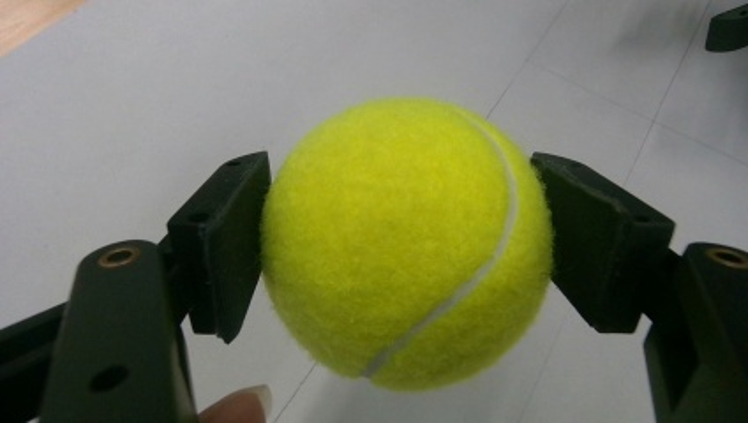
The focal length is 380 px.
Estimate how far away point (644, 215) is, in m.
0.07
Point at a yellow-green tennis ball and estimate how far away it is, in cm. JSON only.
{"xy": [406, 219], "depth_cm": 7.8}
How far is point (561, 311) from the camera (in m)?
0.20
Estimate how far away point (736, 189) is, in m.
0.23
